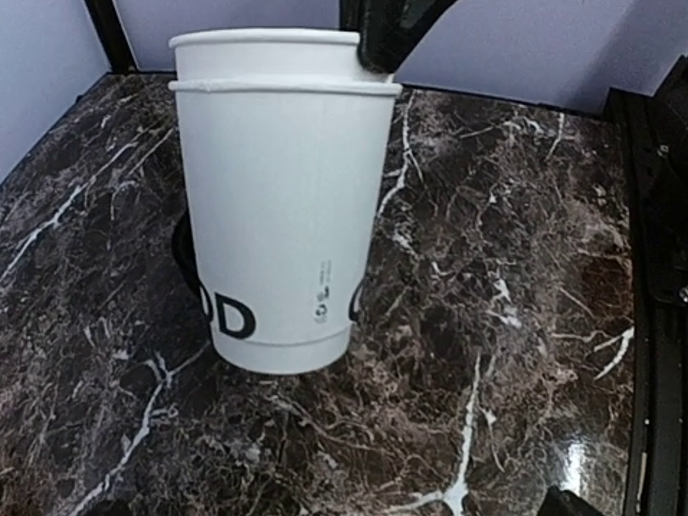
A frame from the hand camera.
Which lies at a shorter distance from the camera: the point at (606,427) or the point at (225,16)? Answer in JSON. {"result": "point at (606,427)"}
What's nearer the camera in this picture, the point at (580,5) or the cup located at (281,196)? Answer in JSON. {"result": "cup located at (281,196)"}
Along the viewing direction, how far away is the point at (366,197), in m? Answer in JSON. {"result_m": 0.176}
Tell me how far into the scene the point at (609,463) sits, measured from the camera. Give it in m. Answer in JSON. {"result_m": 0.272}
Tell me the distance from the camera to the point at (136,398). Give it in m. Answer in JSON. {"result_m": 0.333}
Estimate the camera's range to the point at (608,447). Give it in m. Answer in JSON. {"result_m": 0.279}
